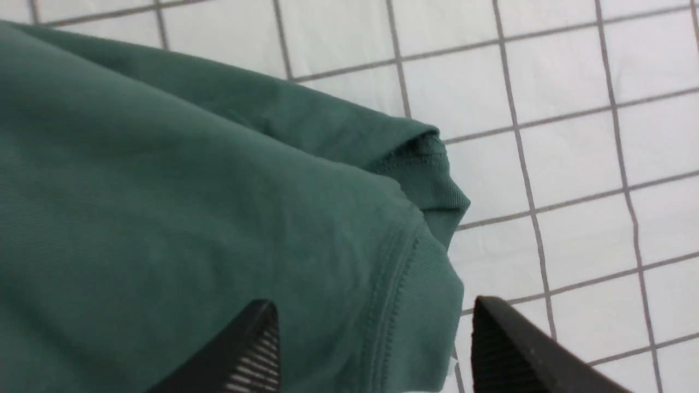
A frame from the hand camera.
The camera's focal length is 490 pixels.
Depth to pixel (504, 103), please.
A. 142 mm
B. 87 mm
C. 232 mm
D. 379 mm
C
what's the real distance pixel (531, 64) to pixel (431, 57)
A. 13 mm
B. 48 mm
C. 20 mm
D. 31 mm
B
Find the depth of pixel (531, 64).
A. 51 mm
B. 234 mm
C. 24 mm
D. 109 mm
B
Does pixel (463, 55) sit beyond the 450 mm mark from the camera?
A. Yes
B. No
B
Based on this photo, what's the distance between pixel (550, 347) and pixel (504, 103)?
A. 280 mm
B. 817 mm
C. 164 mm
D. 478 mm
C
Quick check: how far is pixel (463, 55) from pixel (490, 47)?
13 mm
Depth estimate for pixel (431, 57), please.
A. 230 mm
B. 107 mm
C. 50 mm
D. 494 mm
A
